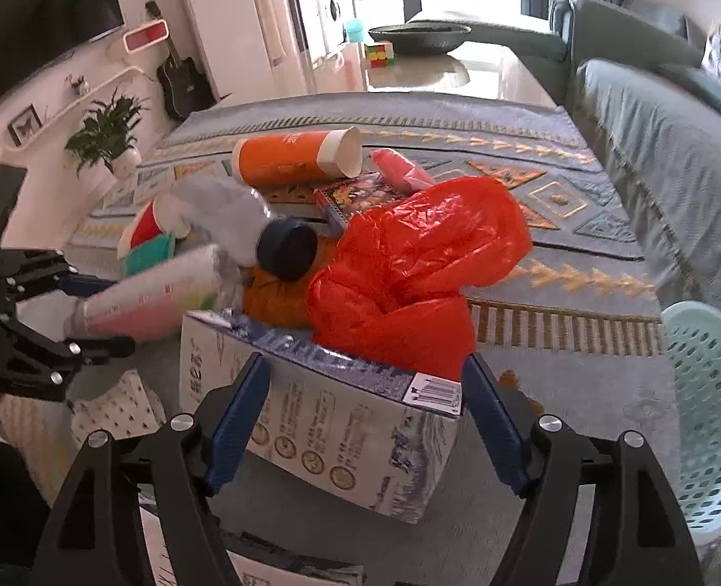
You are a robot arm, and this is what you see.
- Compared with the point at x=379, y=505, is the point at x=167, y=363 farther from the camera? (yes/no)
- yes
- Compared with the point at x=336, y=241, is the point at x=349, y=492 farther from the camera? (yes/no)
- no
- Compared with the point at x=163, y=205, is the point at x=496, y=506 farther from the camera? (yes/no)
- no
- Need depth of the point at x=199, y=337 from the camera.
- 13.3 cm
